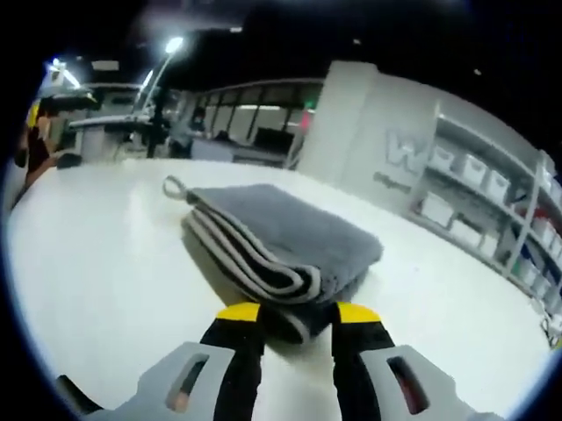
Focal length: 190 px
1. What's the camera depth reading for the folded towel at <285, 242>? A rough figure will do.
131 millimetres
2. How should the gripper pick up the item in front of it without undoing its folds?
Grip all the stacked layers together and lift slowly, keeping it level.
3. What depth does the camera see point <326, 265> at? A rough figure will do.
112 millimetres
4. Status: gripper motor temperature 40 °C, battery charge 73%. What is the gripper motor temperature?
The gripper motor temperature is 40 °C.
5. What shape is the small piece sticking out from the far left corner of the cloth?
It is a small loop.
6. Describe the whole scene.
A folded grey towel lies on a white surface, just in front of a gripper with yellow tips. Behind it is a large indoor room with bright lights, a dark ceiling and a white wall. Shelves holding white bins stand on the right.
